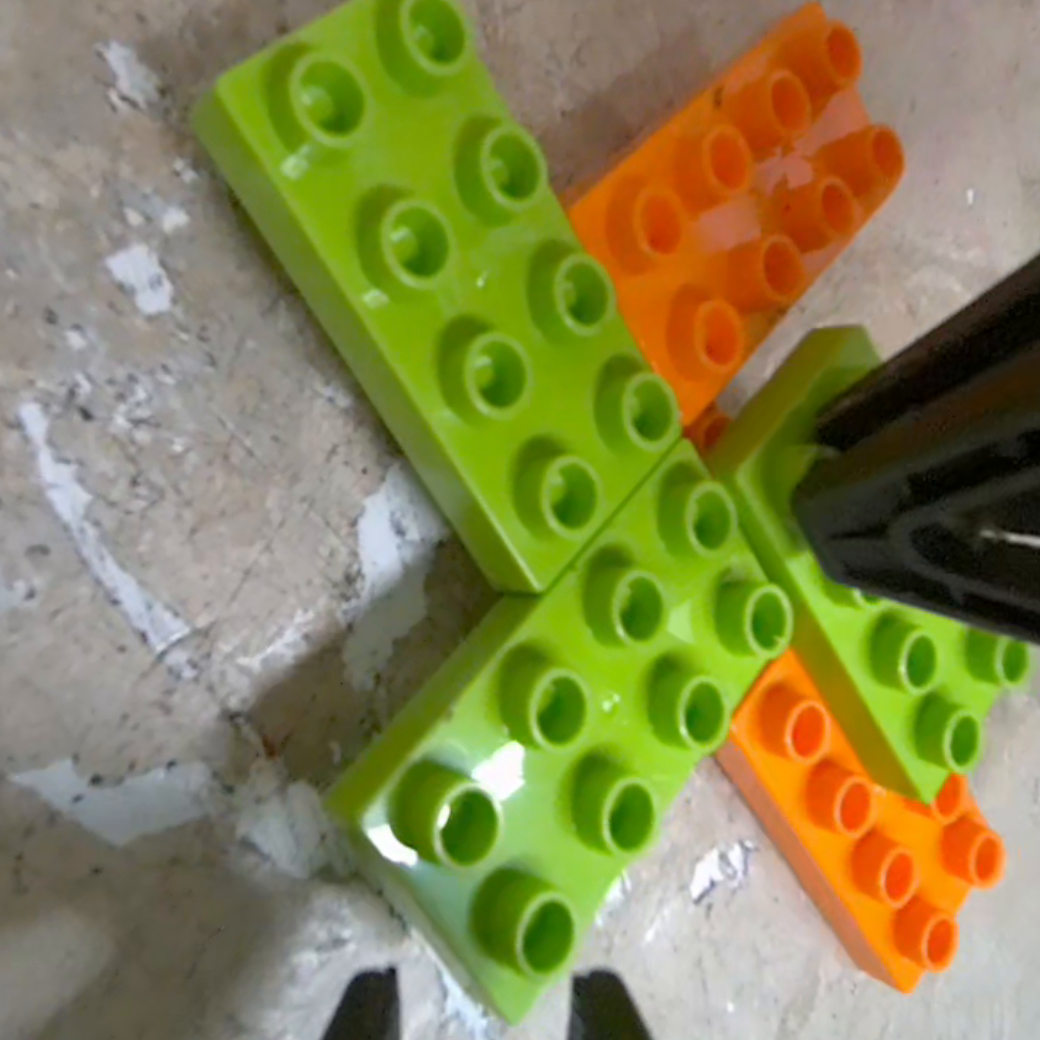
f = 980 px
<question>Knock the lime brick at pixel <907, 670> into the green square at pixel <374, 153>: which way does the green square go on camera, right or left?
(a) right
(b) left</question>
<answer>b</answer>
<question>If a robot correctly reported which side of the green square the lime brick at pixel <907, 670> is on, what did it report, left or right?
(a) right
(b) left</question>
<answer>a</answer>
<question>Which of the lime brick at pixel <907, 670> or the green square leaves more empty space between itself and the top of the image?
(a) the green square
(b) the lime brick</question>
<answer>b</answer>
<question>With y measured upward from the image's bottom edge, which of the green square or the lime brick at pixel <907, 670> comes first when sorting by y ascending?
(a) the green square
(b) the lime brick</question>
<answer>b</answer>
